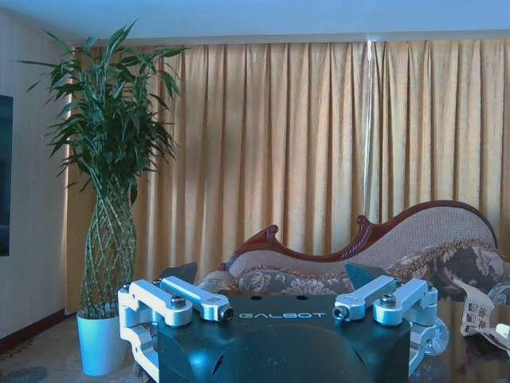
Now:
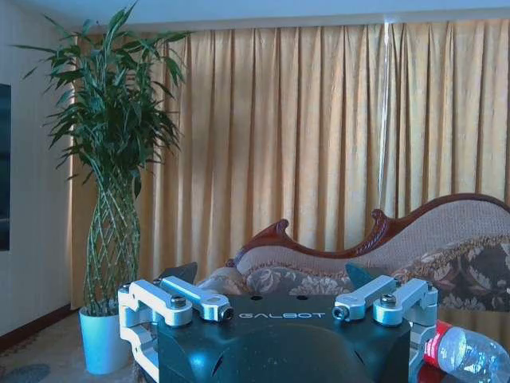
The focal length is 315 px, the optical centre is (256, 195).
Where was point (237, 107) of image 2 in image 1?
[229, 118]
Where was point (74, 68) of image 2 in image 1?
[75, 81]
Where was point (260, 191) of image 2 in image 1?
[251, 199]
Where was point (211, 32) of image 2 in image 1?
[205, 47]
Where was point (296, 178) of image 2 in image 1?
[286, 186]
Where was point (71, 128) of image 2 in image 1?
[68, 138]
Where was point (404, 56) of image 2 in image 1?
[386, 72]
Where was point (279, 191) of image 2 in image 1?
[269, 198]
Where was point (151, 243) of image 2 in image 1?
[145, 249]
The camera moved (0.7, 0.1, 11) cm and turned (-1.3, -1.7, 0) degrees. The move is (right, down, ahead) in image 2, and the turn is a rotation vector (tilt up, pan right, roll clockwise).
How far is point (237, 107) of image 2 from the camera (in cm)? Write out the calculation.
Same point in image 1: (229, 118)
Lens distortion: small
With the camera's turn undone = (229, 118) rotated by (1.3, 1.7, 0) degrees = (238, 111)
Shift in y = 111 - 107 = 4 px, too small to triangulate
Estimated depth ~ 247.8 cm
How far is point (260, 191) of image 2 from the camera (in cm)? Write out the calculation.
Same point in image 1: (251, 199)
Lens distortion: small
With the camera's turn undone = (251, 199) rotated by (1.3, 1.7, 0) degrees = (260, 192)
Shift in y = 192 - 191 = 1 px, too small to triangulate
Estimated depth ~ 246.5 cm
